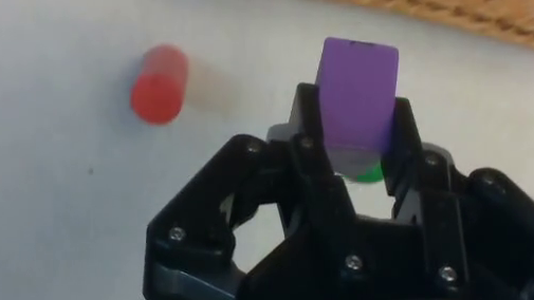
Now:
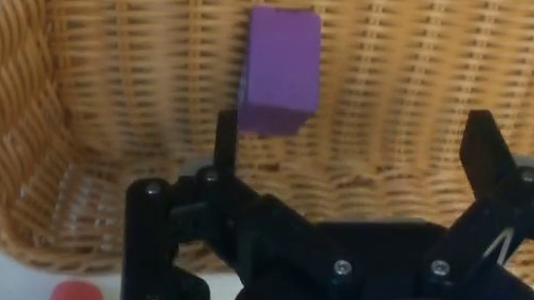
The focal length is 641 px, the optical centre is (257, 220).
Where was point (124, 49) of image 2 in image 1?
out of view
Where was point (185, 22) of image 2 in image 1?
out of view
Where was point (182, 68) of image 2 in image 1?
out of view
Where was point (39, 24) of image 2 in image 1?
out of view
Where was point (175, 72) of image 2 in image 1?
out of view
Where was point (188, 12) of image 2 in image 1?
out of view
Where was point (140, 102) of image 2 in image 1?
out of view
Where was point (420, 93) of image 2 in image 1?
out of view
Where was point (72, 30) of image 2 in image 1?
out of view
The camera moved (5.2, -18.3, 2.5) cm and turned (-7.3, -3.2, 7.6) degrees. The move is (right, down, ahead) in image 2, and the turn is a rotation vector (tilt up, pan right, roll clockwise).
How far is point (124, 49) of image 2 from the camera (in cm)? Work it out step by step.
In image 1: out of view, so can't triangulate
Estimated depth ≈ 26.7 cm
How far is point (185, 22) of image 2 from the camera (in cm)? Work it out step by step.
In image 1: out of view, so can't triangulate
Estimated depth ≈ 26.3 cm
